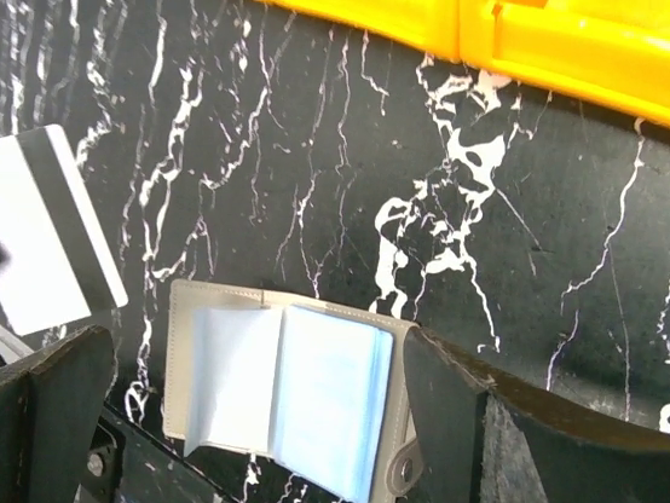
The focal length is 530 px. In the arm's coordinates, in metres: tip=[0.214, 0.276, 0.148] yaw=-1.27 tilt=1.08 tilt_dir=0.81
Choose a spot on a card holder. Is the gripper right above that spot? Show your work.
Card holder: at (196, 295)
Where the gripper would land: (453, 312)
Offset right in the picture ≈ -0.146 m
Offset up in the picture ≈ 0.006 m
Picture right, in the arm's axes = (cos(yaw), sin(yaw)) = (cos(-1.27), sin(-1.27)) = (0.296, -0.955)
Picture up, in the arm's axes = (-sin(yaw), cos(yaw)) = (0.955, 0.296)
Move = offset right × picture right + offset up × picture up = -0.146 × (0.296, -0.955) + 0.006 × (0.955, 0.296) = (-0.037, 0.141) m
New position = tip + move = (0.214, 0.276) + (-0.037, 0.141) = (0.177, 0.417) m
Length of the move = √((-0.037)² + 0.141²) = 0.146 m
Lined up (within 0.02 m)? 0.146 ≥ 0.02, so no
